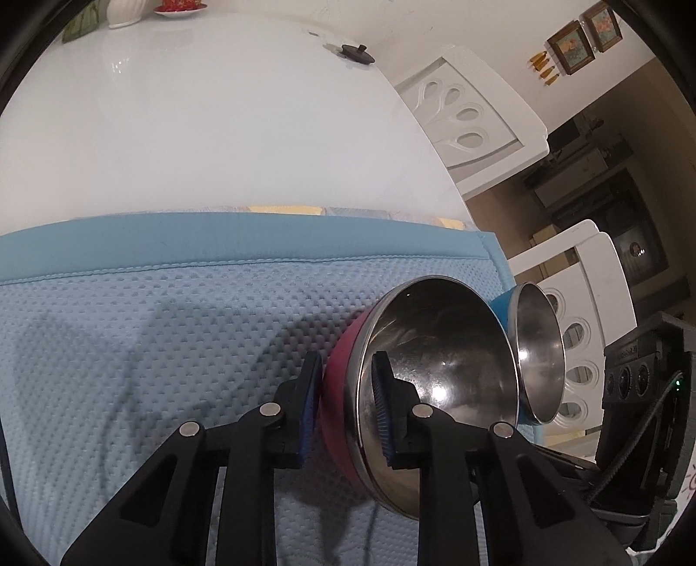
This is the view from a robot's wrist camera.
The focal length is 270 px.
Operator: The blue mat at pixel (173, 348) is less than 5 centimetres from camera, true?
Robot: No
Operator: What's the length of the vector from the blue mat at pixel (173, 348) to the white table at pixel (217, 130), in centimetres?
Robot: 17.8 centimetres
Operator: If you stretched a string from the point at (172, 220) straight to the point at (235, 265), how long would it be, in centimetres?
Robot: 5.0 centimetres
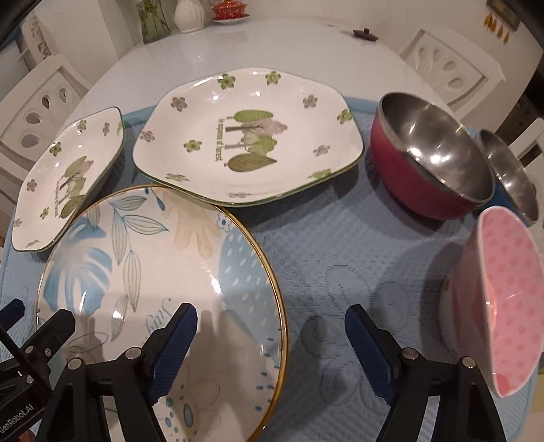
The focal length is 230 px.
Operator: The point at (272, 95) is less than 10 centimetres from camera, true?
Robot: No
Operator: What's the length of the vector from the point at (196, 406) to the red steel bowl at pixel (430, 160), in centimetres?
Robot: 27.2 centimetres
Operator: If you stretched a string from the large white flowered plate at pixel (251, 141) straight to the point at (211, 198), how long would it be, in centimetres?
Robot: 8.9 centimetres
